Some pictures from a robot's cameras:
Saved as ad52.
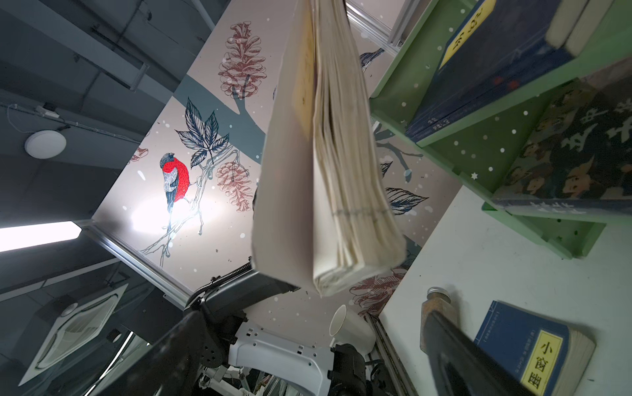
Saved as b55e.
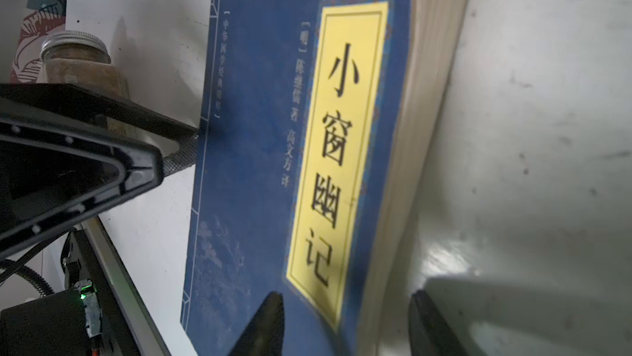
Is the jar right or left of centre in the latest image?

left

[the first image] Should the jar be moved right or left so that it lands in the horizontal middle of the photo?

left

